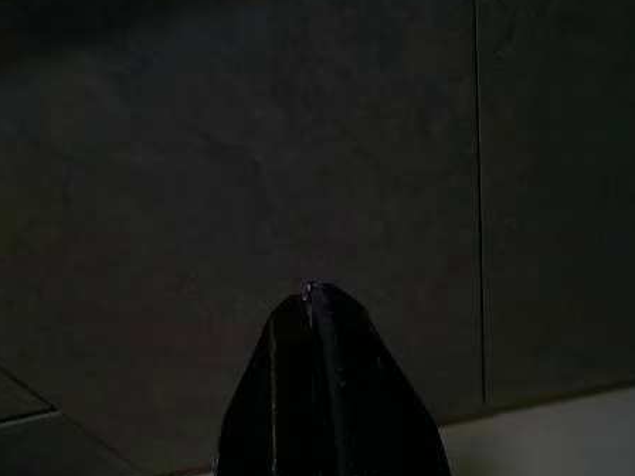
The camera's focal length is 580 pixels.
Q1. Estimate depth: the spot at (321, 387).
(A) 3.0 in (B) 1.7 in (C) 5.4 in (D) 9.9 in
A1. A

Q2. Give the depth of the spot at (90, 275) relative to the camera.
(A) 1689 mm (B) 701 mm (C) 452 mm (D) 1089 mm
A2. C

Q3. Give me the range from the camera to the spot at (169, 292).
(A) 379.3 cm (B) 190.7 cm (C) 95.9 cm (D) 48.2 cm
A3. D

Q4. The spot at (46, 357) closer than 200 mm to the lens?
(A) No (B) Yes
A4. A

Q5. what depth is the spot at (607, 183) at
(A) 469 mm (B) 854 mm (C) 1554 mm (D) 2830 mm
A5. A

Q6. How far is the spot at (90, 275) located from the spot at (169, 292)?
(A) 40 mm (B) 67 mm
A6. B

